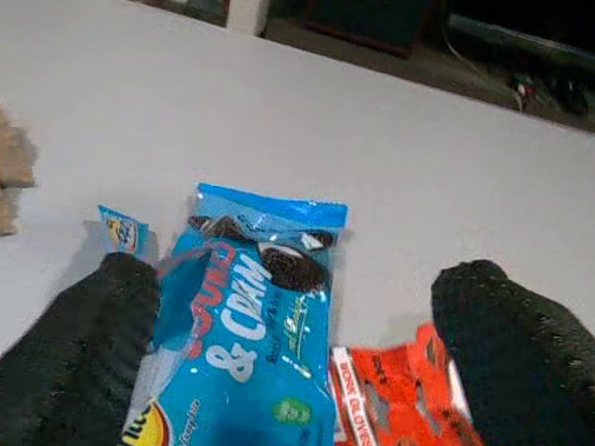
Which one is less deep in the scene, point <252, 2> or point <272, 167>? -> point <272, 167>
What's the distance between point <383, 278> and point <182, 170>? A rough figure will do. -> about 0.13 m
Which one's nearer, point <182, 170> or point <261, 344>? -> point <261, 344>
Which is the more faraway one, point <213, 401> or point <392, 375>? -> point <392, 375>
At what distance from the camera does point <383, 278> appear? A rough figure will do. -> about 0.25 m
Give an estimate of the distance between point <213, 401> and point <261, 344>. A rough figure will do. -> about 0.03 m
